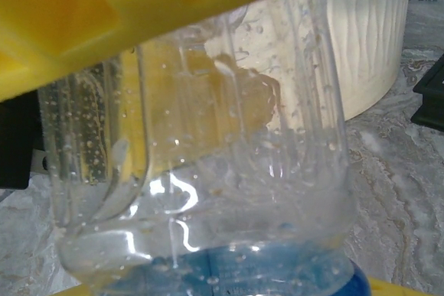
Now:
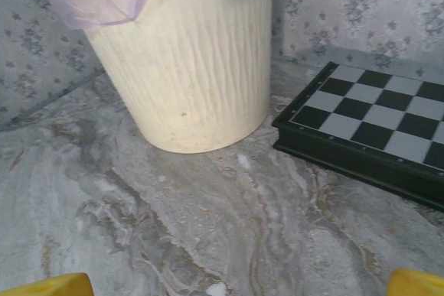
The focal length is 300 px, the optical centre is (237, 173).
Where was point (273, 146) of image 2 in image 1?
[411, 119]
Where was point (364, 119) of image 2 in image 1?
out of view
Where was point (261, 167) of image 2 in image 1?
[396, 148]
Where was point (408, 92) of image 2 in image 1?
out of view
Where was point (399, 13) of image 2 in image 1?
out of view
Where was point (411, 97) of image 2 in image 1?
out of view
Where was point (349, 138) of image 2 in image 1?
out of view
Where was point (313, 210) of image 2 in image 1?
out of view
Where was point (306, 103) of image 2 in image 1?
out of view
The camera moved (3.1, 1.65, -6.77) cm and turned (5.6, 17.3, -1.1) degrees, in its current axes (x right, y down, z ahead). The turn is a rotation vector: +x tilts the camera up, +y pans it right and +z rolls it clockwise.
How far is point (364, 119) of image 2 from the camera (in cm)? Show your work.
Same point in image 1: out of view, so can't triangulate
Depth ≈ 37.2 cm
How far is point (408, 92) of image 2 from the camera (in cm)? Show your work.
Same point in image 1: out of view, so can't triangulate
Depth ≈ 39.8 cm
